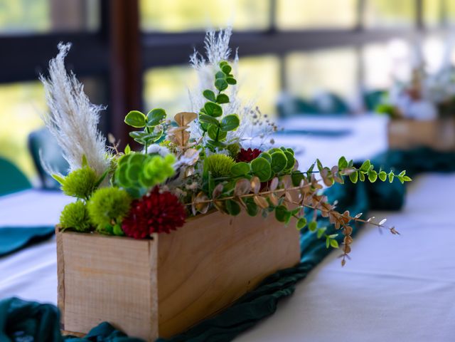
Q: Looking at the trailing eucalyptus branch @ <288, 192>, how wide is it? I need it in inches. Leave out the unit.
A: 4.1
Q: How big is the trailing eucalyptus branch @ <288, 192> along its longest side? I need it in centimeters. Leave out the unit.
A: 33.5
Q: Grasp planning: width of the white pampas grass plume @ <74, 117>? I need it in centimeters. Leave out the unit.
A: 9.1
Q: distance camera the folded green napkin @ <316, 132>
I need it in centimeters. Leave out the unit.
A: 386.6
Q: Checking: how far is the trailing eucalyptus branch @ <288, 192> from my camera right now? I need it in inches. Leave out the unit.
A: 71.2
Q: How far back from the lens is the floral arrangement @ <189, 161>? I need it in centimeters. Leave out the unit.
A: 167.0
